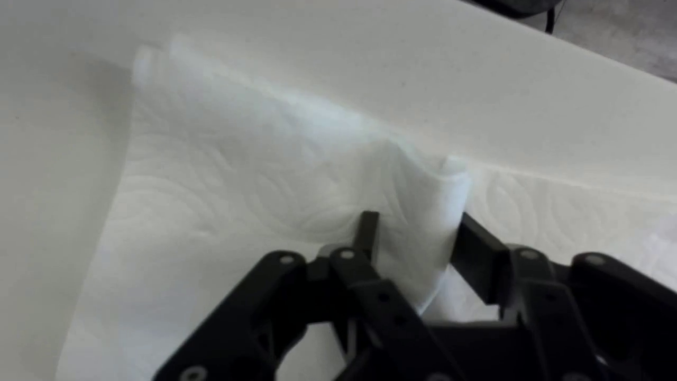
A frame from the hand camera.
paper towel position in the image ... column 222, row 211
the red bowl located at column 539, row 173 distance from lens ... No red bowl in view.
